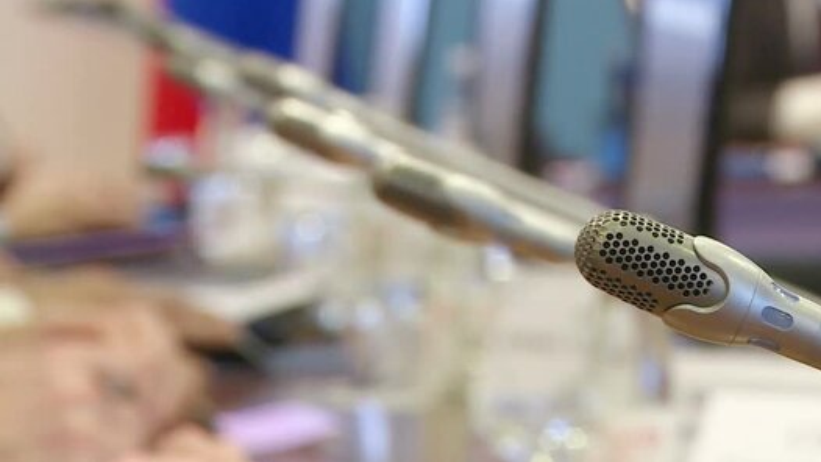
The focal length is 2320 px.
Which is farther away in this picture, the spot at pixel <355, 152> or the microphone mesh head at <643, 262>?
The spot at pixel <355, 152> is farther.
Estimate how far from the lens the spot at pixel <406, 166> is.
It's about 0.581 m away.
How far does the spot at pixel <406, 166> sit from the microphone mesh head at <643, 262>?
Approximately 0.122 m.
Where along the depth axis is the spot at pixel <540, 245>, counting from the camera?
It's 0.566 m away.
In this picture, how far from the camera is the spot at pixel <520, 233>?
Close to 0.568 m.
